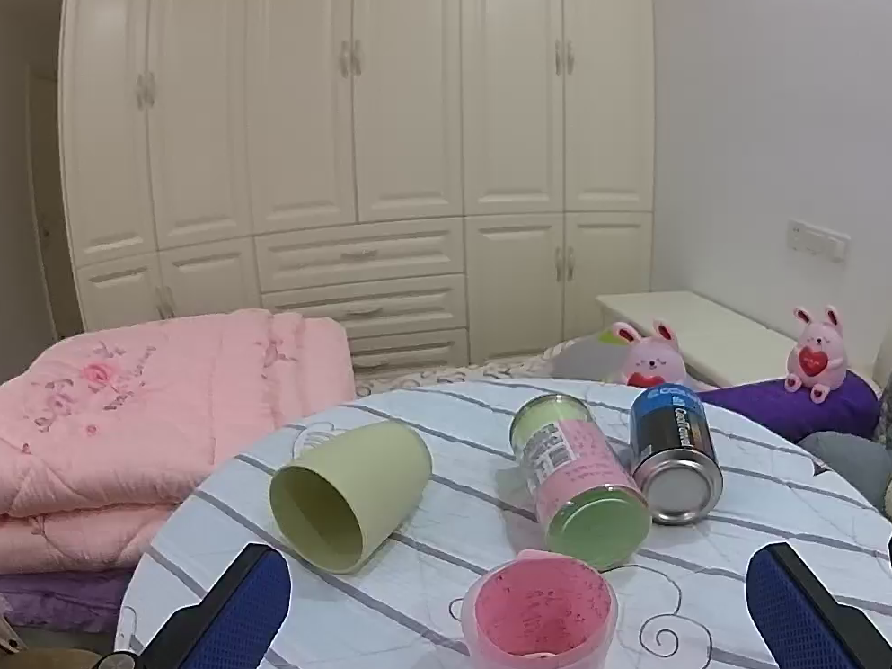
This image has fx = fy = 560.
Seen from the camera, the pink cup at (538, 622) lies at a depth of 257mm.
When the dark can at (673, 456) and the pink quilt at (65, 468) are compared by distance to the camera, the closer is the dark can.
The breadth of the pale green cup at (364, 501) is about 71mm.
